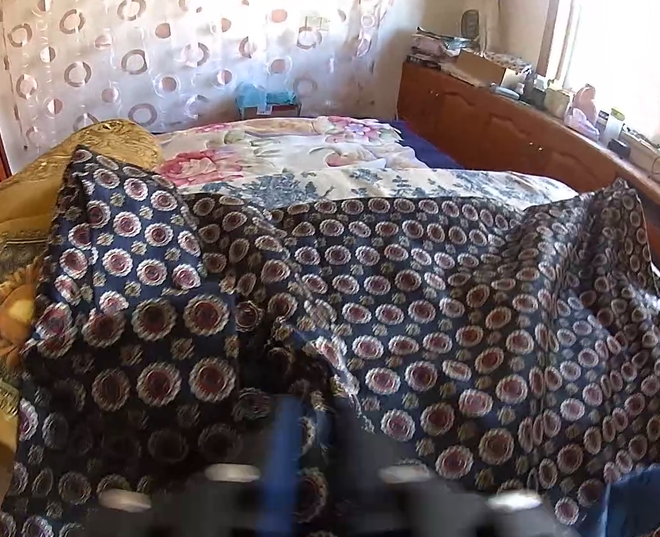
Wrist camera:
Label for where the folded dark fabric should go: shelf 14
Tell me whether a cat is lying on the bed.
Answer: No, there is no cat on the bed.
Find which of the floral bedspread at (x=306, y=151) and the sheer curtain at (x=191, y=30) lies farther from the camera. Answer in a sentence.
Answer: Of the two, the floral bedspread at (x=306, y=151) and the sheer curtain at (x=191, y=30), the farther is the sheer curtain.
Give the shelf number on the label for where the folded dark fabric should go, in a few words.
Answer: Shelf 14
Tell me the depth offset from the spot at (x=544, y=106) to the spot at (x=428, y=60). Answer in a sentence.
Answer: How much farther the spot at (x=428, y=60) is than the spot at (x=544, y=106) from the camera: 0.37 m.
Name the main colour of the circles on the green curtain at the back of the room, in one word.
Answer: White
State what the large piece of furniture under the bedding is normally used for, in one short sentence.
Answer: A bed is normally used for sleeping or resting.
